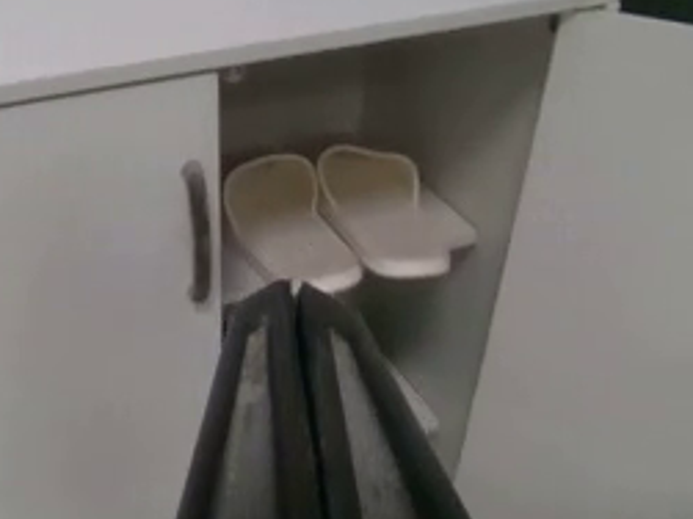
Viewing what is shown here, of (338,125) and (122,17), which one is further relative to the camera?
(338,125)

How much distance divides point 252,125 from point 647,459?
0.431 meters

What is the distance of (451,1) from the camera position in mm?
526

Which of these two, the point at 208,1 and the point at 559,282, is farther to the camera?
the point at 559,282

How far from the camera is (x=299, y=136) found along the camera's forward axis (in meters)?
0.854

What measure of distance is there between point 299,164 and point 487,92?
0.148m

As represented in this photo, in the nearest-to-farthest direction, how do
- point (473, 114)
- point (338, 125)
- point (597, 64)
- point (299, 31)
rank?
point (299, 31) < point (597, 64) < point (473, 114) < point (338, 125)

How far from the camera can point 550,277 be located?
671 millimetres

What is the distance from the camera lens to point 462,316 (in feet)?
2.563

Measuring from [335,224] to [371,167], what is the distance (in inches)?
2.45

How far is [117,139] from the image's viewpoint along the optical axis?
0.456 metres

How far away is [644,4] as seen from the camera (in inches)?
29.64

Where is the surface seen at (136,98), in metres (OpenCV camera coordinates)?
(-0.105, -0.079, 0.450)

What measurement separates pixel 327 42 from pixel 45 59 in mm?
144

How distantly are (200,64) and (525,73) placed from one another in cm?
26.5

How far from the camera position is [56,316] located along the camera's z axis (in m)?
0.491

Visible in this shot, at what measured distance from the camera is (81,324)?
0.502 metres

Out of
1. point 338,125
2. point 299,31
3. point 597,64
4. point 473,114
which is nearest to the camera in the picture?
point 299,31

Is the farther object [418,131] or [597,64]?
[418,131]

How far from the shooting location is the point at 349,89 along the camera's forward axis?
86.4 cm

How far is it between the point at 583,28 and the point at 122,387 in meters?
0.349

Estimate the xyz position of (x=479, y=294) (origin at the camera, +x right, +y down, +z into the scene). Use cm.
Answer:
(10.3, 3.0, 75.1)

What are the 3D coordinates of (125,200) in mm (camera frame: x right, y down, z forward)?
(-118, -31, 475)
